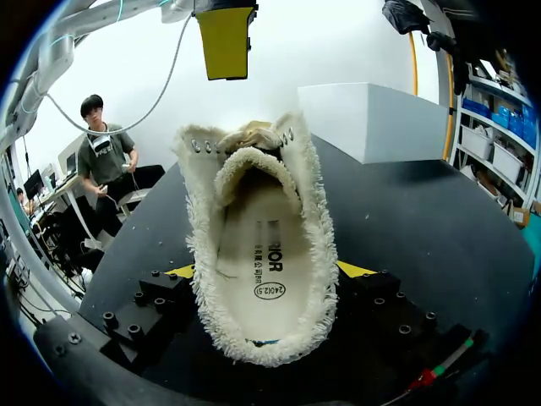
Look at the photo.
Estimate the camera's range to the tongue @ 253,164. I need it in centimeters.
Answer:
11.2
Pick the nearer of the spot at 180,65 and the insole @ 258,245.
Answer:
insole @ 258,245
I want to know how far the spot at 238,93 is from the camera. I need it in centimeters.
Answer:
127.0
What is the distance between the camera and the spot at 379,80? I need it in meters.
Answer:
1.161
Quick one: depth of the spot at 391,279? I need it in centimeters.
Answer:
6.6
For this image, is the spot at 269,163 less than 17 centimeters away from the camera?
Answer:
yes
